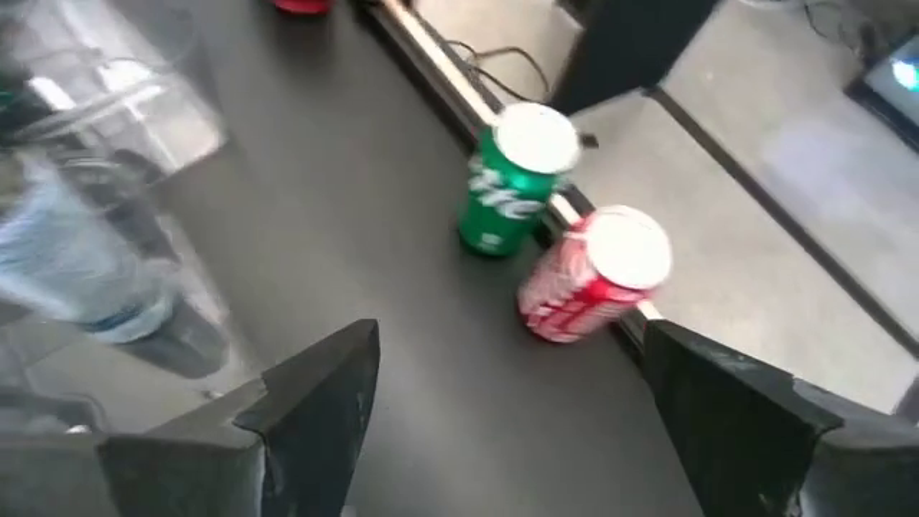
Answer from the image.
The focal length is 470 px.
**Question:** 50 mm wide hole, the red can at (596,273) pass or not
Answer yes or no.
**Answer:** No.

**Question:** What's the distance between the green can at (501,194) and the red can at (596,273)? Answer in mm. Leave out the unit.
**Answer:** 82

